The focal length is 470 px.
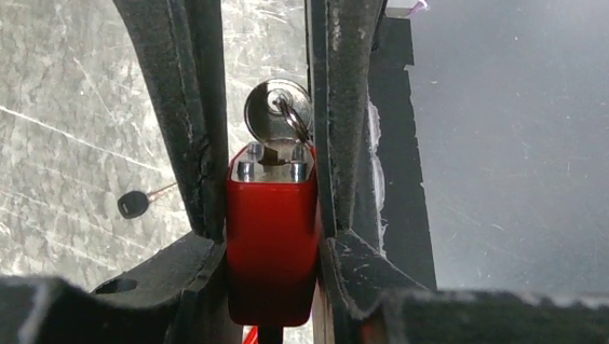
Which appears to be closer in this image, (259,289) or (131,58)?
(259,289)

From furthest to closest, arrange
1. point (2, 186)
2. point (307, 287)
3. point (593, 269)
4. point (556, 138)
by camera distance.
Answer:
point (556, 138) → point (593, 269) → point (2, 186) → point (307, 287)

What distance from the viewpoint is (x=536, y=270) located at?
500mm

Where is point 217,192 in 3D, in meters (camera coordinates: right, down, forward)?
(-0.017, 0.004, 0.094)

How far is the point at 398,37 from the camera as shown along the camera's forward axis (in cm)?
56.5

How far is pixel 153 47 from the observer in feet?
0.294

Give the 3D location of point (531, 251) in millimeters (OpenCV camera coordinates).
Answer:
(244, 86, 505)

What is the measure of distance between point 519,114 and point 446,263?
0.206m

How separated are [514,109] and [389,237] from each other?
0.742ft

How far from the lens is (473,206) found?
51.2cm

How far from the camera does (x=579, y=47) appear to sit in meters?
0.592

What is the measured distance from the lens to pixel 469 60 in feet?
1.859

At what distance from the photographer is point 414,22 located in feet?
1.884

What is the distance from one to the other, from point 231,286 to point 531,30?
24.69 inches

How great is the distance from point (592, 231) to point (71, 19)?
0.639 metres

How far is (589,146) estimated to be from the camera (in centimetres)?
55.1

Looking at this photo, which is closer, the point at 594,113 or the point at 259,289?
the point at 259,289

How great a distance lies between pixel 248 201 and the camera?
90mm

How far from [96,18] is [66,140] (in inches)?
6.05

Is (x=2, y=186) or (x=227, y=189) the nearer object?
(x=227, y=189)

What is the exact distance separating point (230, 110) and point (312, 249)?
0.435 m

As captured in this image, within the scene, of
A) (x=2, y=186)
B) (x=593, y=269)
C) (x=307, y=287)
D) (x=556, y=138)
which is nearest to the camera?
(x=307, y=287)

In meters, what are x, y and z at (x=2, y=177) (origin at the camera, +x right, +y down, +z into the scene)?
(-0.308, 0.005, 0.471)
